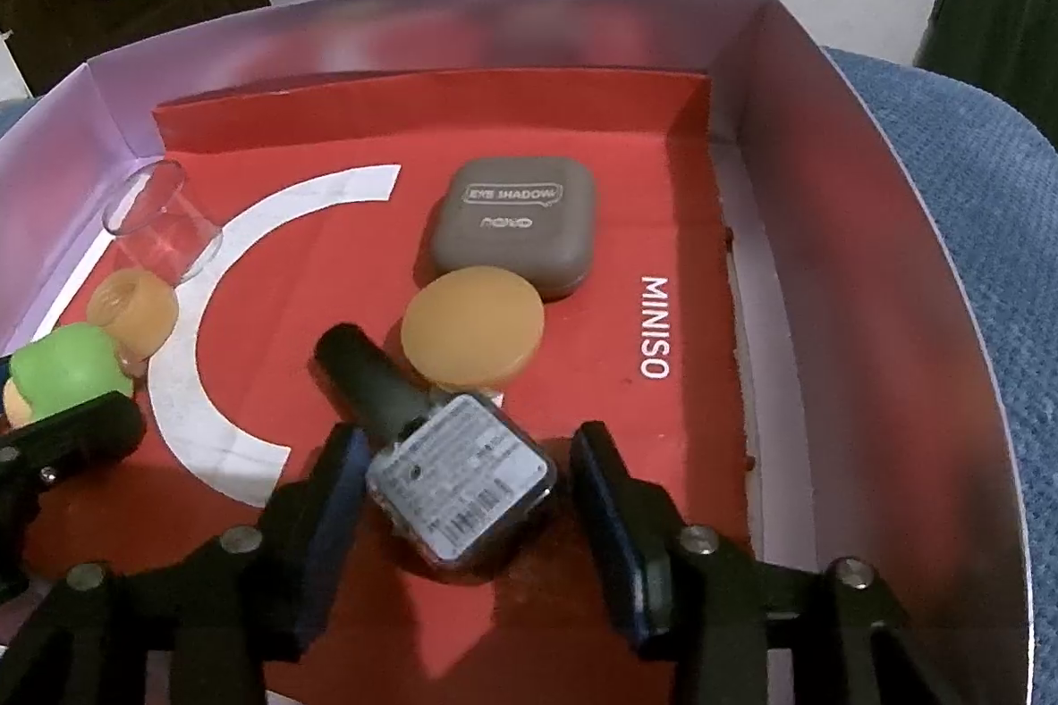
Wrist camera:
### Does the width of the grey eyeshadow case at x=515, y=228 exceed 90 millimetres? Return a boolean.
false

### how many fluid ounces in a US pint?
A US pint is 16 US fluid ounces.

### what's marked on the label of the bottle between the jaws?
The white label has small printed text and a barcode.

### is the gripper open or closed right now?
It's open, with a jaw on either side of the bottle.

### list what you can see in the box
There's a bottle with a black cap, an eye shadow case, a round orange-tan disc, a clear cup-like piece, a small tan round item and a green item, along with black gripper parts.

